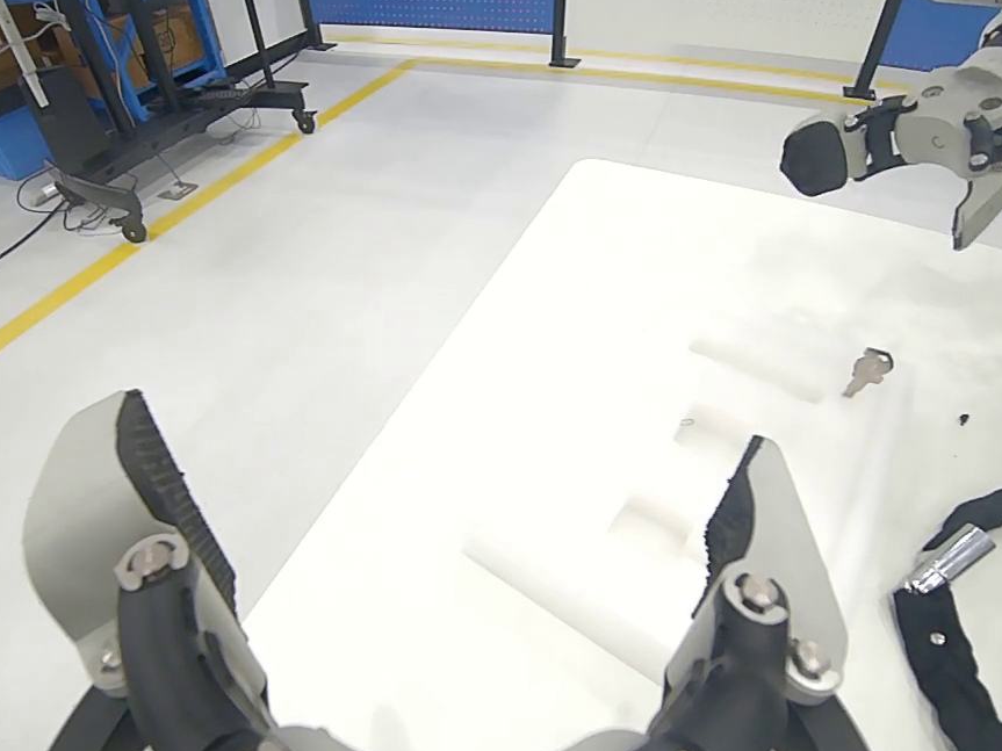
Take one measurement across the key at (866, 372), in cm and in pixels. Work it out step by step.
True span ≈ 4.4 cm
Endpoints: (846, 396), (885, 351)
Span in pixels = √((885 − 846)² + (396 − 351)²) = 60 px
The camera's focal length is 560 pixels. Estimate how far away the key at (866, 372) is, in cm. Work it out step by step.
Depth = focal length × true span ÷ span in pixels = 560 × 4.4 ÷ 60 = 41.1 cm
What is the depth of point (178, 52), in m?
2.422
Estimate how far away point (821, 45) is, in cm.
238.5
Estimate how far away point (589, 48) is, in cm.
277.4
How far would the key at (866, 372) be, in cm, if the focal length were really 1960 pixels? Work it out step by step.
Depth = focal length × true span ÷ span in pixels = 1960 × 4.4 ÷ 60 = 143.7 cm
